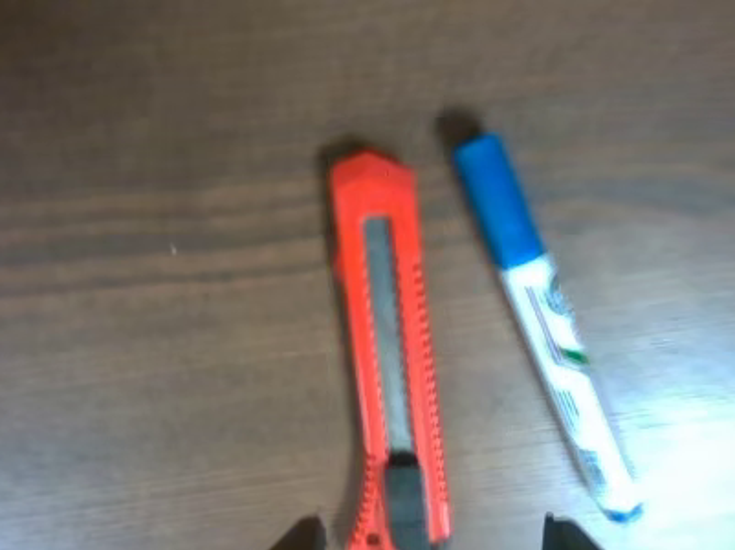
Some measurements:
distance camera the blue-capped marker About 18.2 centimeters
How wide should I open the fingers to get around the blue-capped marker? About 1.5 centimeters
